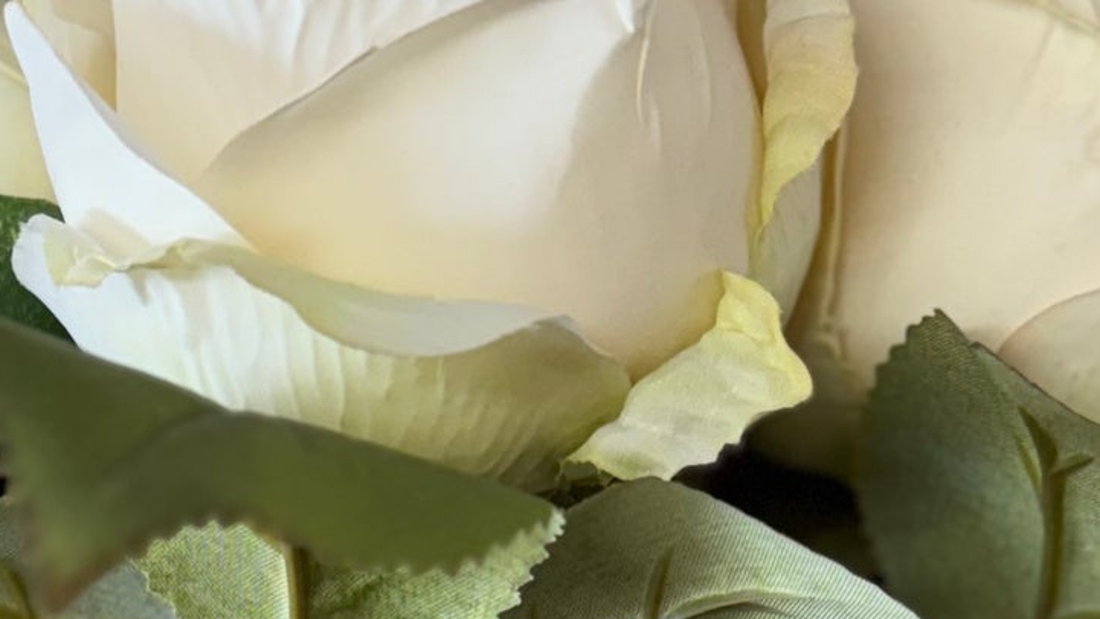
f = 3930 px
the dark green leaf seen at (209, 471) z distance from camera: 350 mm.
